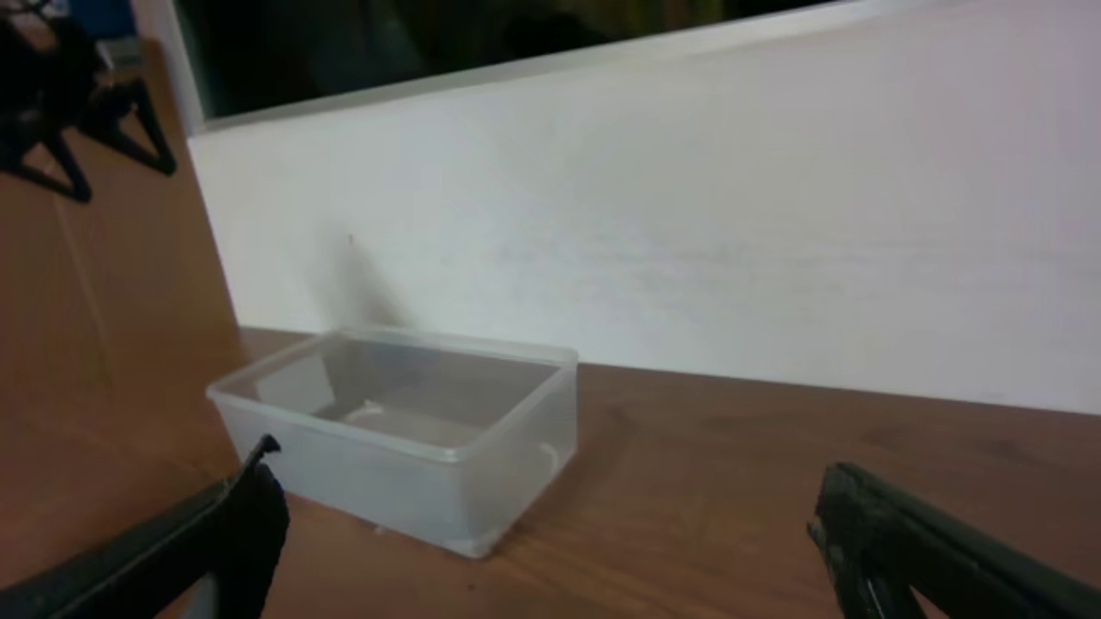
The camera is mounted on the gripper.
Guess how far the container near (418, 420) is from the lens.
Somewhere near 62.1 centimeters.
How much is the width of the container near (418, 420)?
I'd estimate 31.5 centimeters.
